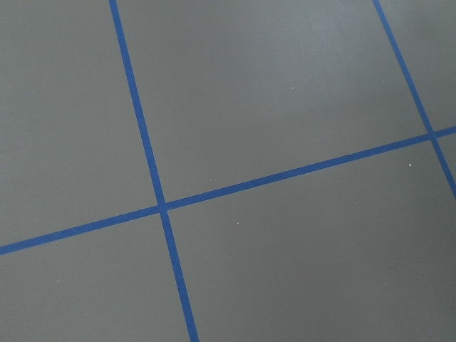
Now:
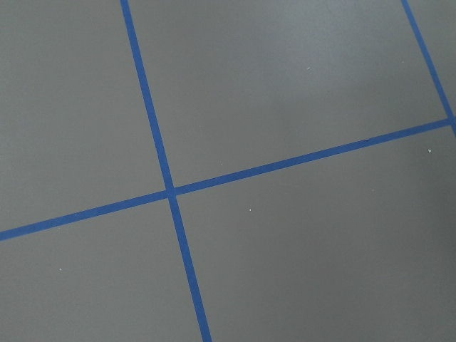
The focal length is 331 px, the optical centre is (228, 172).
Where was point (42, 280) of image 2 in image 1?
[41, 291]
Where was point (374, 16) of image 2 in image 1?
[356, 37]
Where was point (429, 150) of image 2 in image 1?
[410, 165]
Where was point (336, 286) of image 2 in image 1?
[320, 296]
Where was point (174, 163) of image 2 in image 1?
[165, 180]
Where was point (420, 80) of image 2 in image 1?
[400, 97]
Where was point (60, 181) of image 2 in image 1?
[59, 197]
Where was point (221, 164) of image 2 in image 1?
[209, 180]
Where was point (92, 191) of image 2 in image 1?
[88, 207]
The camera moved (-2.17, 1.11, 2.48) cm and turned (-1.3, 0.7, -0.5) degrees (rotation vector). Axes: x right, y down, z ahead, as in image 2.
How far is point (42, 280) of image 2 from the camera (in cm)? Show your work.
In image 1: (41, 291)
Lens distortion: small
Corrected for the turn = (41, 291) rotated by (1.3, -0.7, 0.5) degrees = (36, 282)
Disparity in x = 36 − 42 = -6 px, too small to triangulate
Depth ≈ 38.0 cm
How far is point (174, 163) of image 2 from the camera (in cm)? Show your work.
In image 1: (165, 180)
Lens distortion: small
Corrected for the turn = (165, 180) rotated by (1.3, -0.7, 0.5) degrees = (161, 172)
Disparity in x = 161 − 174 = -13 px
Pixels from centre = 161 − 228 = -67 px
Depth = (focal length × move right − pixels from centre × move ahead) ÷ disparity = (331 × (-2.17) − (-67) × 2.48) ÷ (-13) = (-718.27 − (-166.16)) ÷ (-13) = -552.11 ÷ (-13) = 42.5 cm
